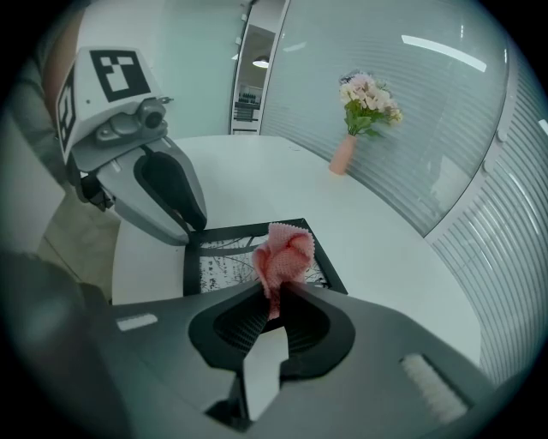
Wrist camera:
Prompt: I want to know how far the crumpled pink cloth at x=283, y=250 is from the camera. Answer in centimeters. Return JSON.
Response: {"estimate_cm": 10.8}

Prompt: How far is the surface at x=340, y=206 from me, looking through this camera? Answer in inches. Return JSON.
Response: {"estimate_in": 10.0}

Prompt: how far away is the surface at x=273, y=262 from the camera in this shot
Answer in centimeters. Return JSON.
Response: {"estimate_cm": 10.6}

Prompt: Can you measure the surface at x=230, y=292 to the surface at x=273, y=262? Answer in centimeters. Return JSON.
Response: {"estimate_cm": 4.3}

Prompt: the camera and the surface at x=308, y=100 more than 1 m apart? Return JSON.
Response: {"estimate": false}

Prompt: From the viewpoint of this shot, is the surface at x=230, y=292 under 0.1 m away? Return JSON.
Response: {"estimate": true}

